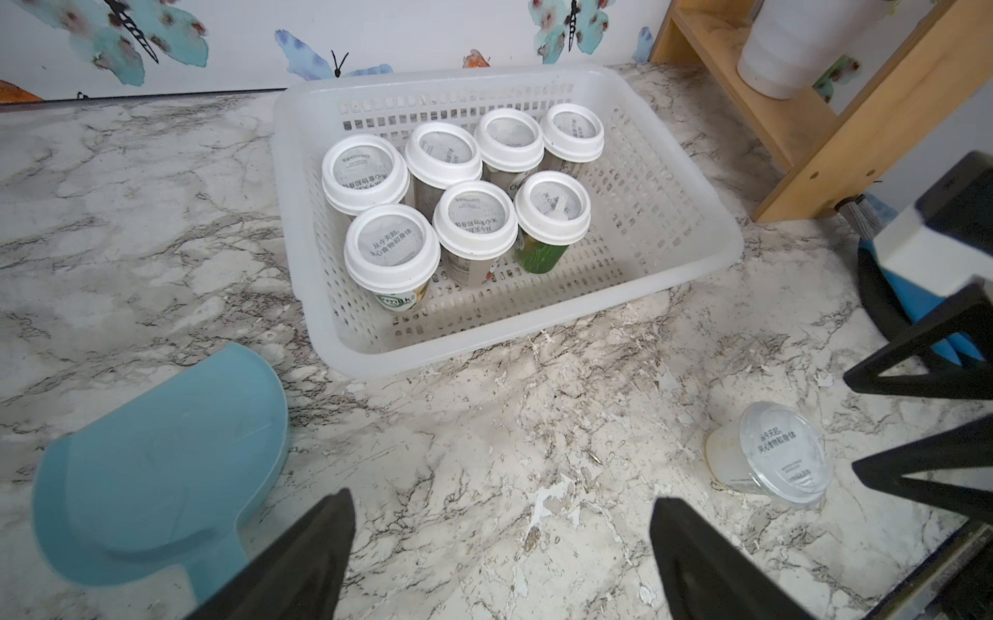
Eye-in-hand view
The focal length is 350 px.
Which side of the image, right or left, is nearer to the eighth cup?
right
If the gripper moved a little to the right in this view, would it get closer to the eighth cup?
yes
